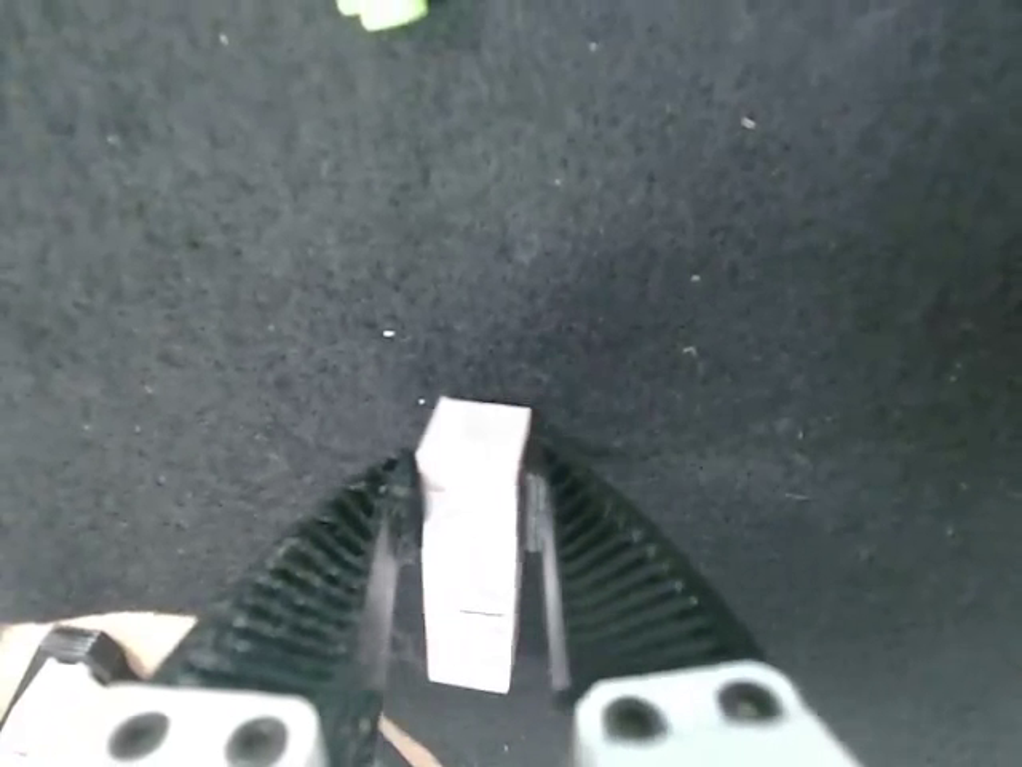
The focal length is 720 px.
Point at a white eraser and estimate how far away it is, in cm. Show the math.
Position in the image: (471, 560)
Edges: (422, 541), (519, 548)
Size in the image = √((519 − 422)² + (548 − 541)²) = 97 px
Real size ≈ 1.8 cm
Depth = focal length × real size ÷ size in the image = 720 × 1.8 ÷ 97 = 13.4 cm
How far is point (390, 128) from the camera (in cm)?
10.2
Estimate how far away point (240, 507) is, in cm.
14.4
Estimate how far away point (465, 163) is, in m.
0.10
